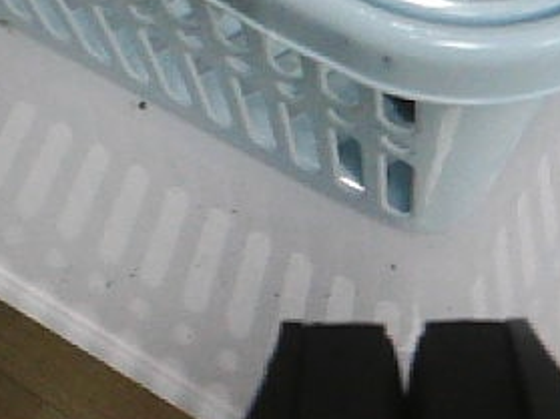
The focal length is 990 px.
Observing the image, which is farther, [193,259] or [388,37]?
[193,259]

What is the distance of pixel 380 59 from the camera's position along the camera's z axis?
0.697 ft

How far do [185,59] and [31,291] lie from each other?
4.36 inches

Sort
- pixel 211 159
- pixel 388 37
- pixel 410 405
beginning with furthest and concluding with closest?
1. pixel 211 159
2. pixel 388 37
3. pixel 410 405

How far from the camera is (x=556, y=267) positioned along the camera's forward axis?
379mm

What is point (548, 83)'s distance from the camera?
0.702ft

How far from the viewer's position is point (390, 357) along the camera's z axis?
0.353 ft

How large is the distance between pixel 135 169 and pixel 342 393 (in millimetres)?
316

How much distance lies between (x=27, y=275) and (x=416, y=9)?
232 mm

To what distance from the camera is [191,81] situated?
1.208 feet

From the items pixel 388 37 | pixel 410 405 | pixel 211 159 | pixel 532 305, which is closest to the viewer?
pixel 410 405

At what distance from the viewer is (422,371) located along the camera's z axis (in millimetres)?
106

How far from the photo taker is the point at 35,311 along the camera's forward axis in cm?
38.7

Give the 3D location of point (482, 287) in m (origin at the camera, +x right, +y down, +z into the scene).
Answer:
(0.078, 0.030, 0.378)

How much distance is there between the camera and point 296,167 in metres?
0.38

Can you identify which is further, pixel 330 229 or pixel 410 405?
pixel 330 229

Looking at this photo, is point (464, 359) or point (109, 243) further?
point (109, 243)

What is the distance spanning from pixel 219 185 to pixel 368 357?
0.30m

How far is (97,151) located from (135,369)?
9.3cm

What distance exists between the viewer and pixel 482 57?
205 millimetres

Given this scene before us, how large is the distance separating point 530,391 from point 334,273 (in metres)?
0.29

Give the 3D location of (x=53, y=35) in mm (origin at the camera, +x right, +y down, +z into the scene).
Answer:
(-92, -72, 412)

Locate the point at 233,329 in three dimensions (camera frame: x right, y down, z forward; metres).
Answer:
(-0.017, 0.045, 0.378)
